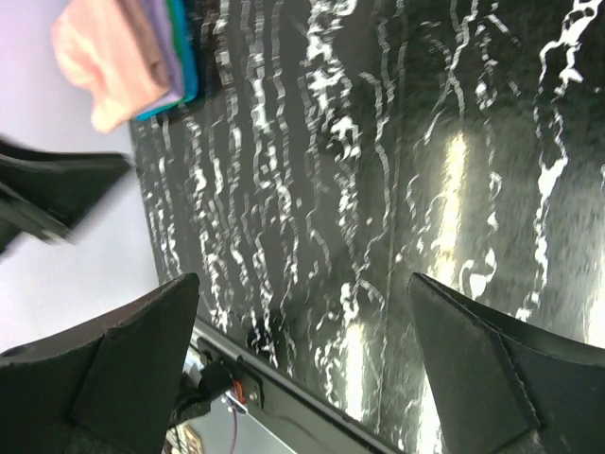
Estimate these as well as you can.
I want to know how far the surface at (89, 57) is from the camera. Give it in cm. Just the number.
57.0
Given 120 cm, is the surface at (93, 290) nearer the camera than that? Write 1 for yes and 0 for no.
1
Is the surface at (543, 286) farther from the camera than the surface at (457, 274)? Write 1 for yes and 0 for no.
0
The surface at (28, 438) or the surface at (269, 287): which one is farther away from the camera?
surface at (269, 287)
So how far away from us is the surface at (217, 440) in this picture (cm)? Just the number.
87.3
